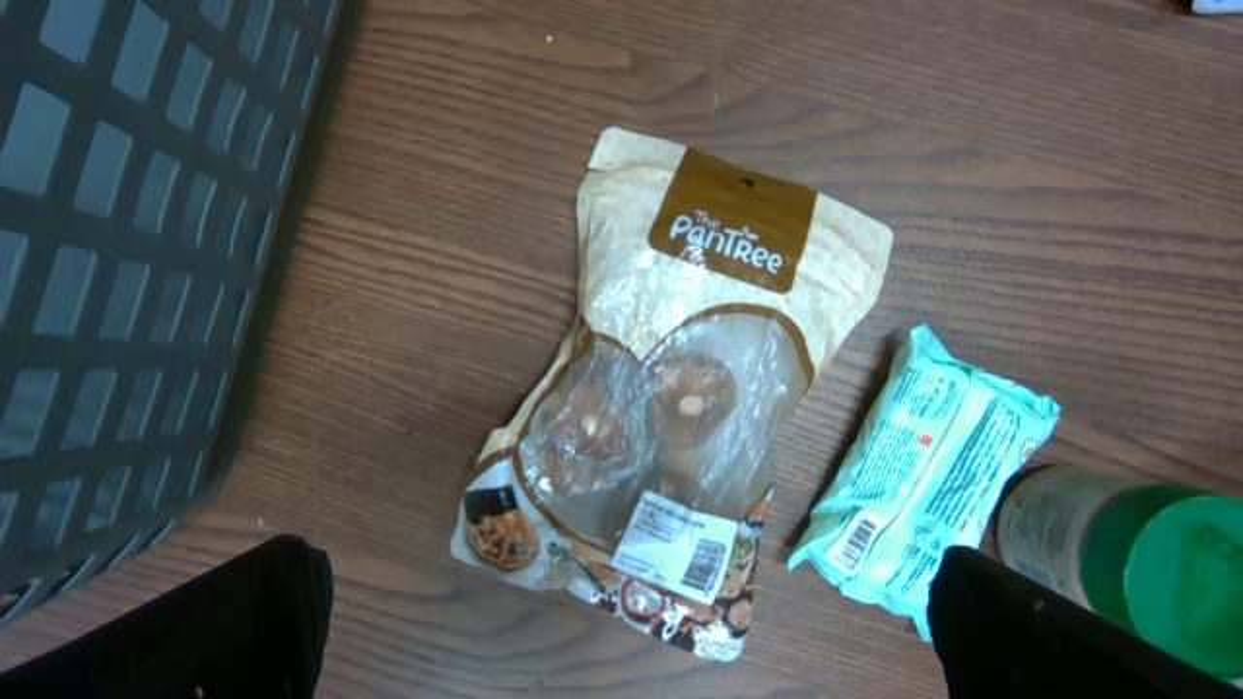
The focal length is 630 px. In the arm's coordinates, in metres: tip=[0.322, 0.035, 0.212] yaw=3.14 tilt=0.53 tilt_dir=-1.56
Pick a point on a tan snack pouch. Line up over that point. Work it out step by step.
Tan snack pouch: at (614, 507)
Spot straight below the gripper: (622, 458)
Offset right in the picture ≈ -0.003 m
Offset up in the picture ≈ -0.022 m
Picture right, in the arm's axes = (cos(yaw), sin(yaw)) = (cos(3.14), sin(3.14)) = (-1.000, 0.002)
Picture up, in the arm's axes = (-sin(yaw), cos(yaw)) = (-0.002, -1.000)
Move = offset right × picture right + offset up × picture up = -0.003 × (-1.000, 0.002) + (-0.022) × (-0.002, -1.000) = (0.003, 0.022) m
Goal = tip + move = (0.322, 0.035) + (0.003, 0.022) = (0.325, 0.057) m
Length of the move = √(0.003² + 0.022²) = 0.022 m
Lined up to begin with (within 0.02 m)? 0.022 ≥ 0.02, so no
